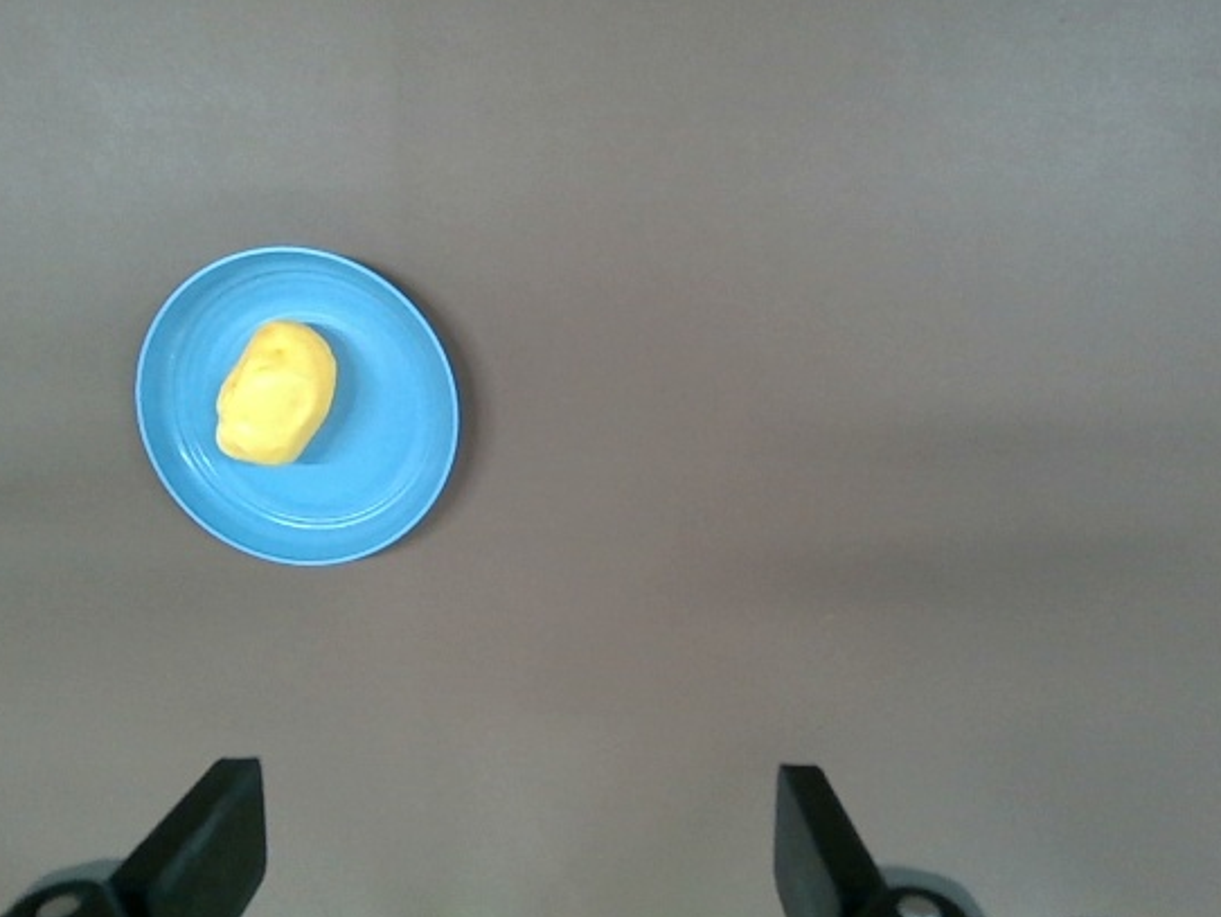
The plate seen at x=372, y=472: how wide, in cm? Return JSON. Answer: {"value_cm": 19.9}
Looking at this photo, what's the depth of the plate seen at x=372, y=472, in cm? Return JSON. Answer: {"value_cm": 55.5}
